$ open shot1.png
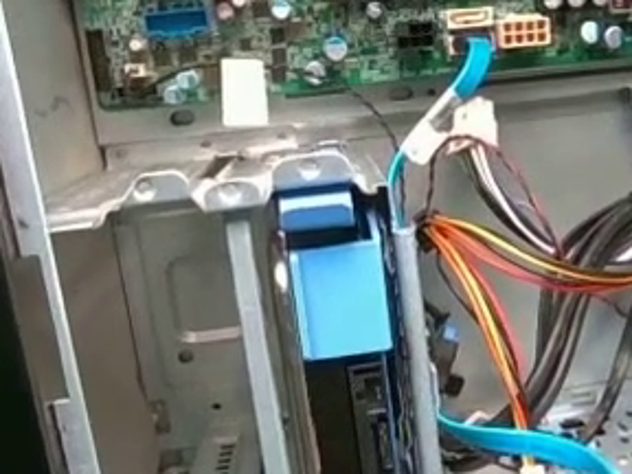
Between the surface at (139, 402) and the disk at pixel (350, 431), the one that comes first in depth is the disk at pixel (350, 431).
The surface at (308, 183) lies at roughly 19.7cm from the camera.
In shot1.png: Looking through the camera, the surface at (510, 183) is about 34.3cm away.
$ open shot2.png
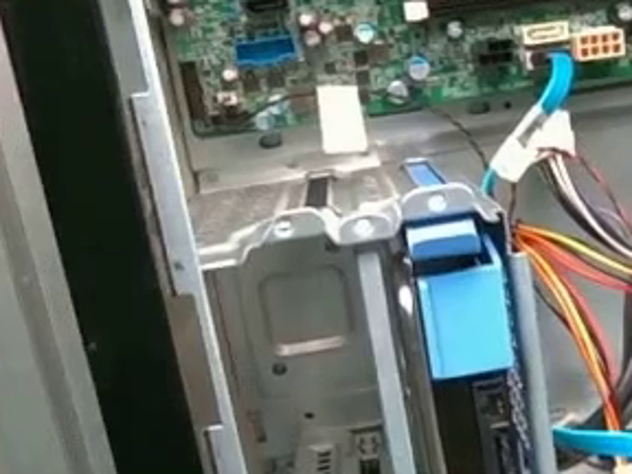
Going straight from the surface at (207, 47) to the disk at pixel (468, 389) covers 18.2cm.
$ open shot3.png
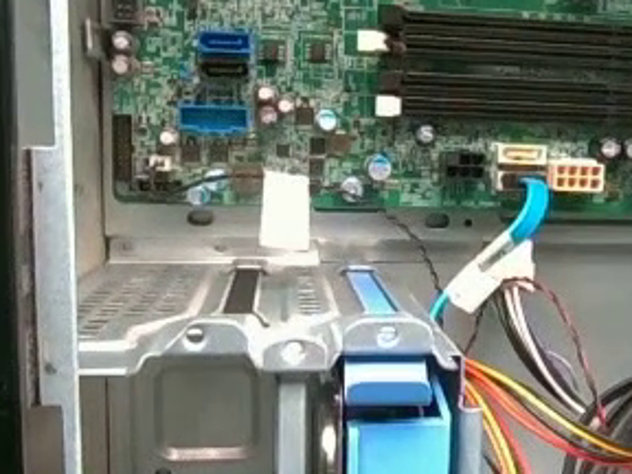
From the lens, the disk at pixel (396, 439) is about 17.3cm away.
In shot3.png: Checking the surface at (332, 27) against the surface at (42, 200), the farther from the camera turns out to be the surface at (332, 27).
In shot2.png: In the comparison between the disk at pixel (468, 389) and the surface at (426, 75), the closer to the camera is the disk at pixel (468, 389).
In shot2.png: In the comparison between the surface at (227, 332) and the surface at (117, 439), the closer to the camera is the surface at (117, 439).
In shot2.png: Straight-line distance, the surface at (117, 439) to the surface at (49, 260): 18.9cm.
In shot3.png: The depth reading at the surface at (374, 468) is 17.4cm.
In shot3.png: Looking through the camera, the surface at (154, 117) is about 30.5cm away.
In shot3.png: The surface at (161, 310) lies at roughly 22.3cm from the camera.
